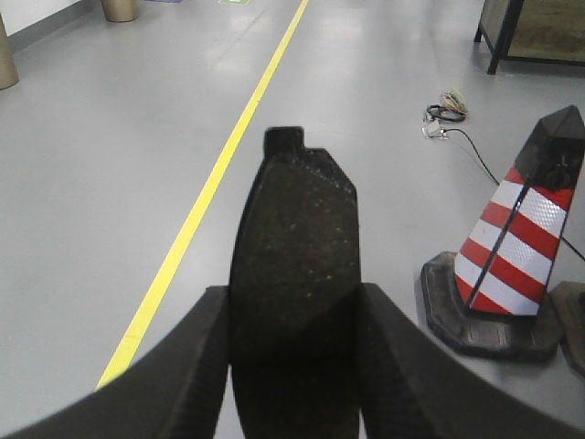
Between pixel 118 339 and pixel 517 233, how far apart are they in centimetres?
109.1

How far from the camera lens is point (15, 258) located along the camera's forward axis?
1.50 metres

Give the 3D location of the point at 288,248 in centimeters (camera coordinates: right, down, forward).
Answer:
(-0.1, 1.2, 12.5)

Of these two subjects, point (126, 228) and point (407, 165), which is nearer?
point (126, 228)

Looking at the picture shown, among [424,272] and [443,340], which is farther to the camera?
[424,272]

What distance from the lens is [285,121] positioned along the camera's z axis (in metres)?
2.30

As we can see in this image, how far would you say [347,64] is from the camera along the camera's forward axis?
292.0 centimetres

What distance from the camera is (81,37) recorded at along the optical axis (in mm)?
3217

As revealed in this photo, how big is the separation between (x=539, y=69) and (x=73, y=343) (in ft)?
9.93

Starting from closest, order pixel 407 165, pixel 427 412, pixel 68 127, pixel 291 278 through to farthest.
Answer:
1. pixel 427 412
2. pixel 291 278
3. pixel 407 165
4. pixel 68 127

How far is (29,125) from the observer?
86.82 inches

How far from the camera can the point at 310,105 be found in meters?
2.44

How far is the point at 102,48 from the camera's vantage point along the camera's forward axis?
306.0 cm

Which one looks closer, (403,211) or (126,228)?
(126,228)

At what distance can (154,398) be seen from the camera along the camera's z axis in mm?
74

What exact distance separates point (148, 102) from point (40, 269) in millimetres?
1214

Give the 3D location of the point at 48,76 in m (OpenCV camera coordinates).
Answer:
(-1.430, -0.762, 2.680)

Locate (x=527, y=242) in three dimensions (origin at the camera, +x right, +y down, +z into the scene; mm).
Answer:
(586, 93, 1130)

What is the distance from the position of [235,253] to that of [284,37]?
11.130 ft

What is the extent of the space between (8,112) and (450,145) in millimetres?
2204

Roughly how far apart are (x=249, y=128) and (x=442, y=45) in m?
1.81

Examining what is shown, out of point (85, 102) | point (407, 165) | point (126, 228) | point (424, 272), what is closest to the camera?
point (424, 272)

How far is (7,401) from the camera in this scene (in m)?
1.12
